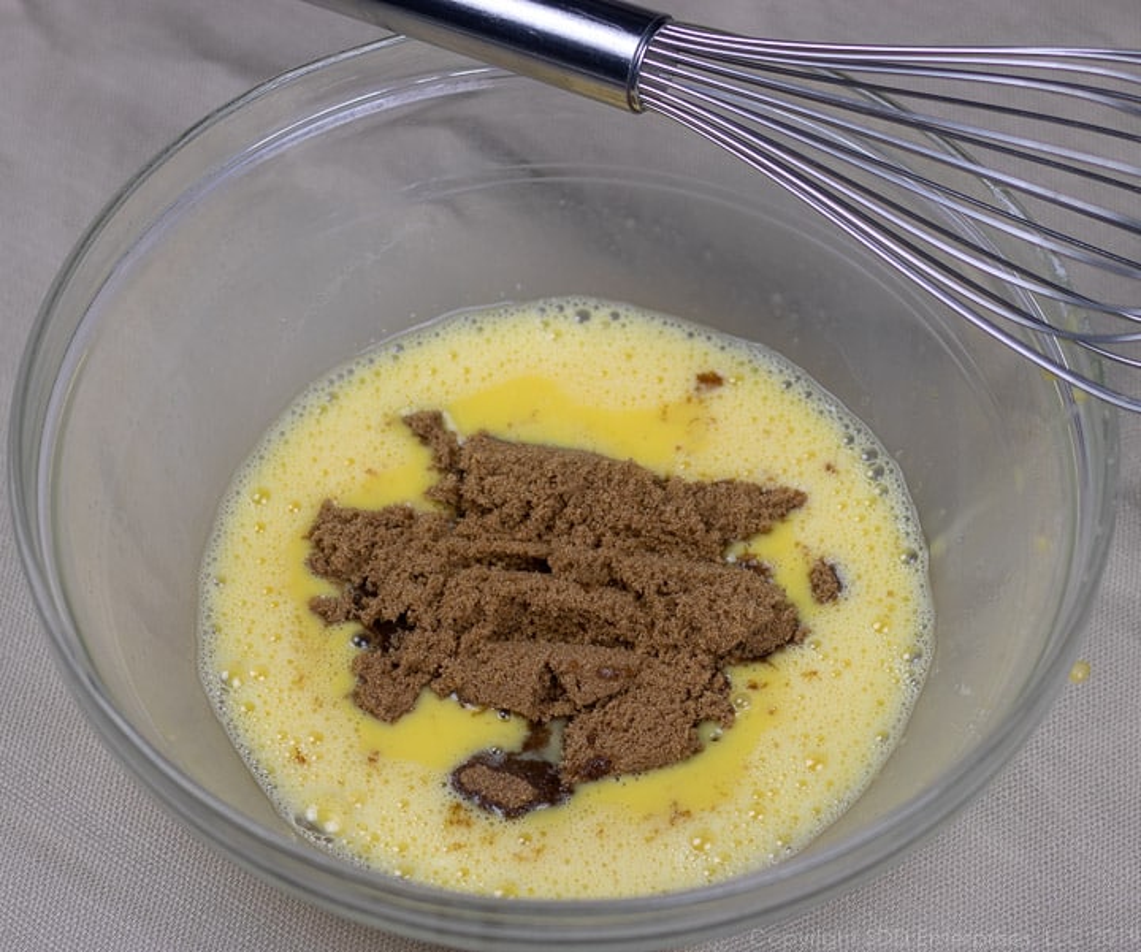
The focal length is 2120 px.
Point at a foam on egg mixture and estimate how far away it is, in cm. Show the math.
Pixel: (606, 414)
Edges: (200, 629), (923, 591)
Size in pixels = sqrt((923 - 200)^2 + (629 - 591)^2) = 724 px
Physical size ≈ 15.4 cm
Distance from the camera = focal length * physical size / size in pixels = 2120 * 15.4 / 724 = 45.1 cm
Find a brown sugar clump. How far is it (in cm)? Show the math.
Pixel: (557, 602)
Edges: (309, 564), (799, 626)
Size in pixels = sqrt((799 - 309)^2 + (626 - 564)^2) = 494 px
Physical size ≈ 10.2 cm
Distance from the camera = focal length * physical size / size in pixels = 2120 * 10.2 / 494 = 43.8 cm
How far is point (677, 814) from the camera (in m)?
0.421
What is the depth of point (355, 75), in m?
0.473
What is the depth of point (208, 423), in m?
0.474
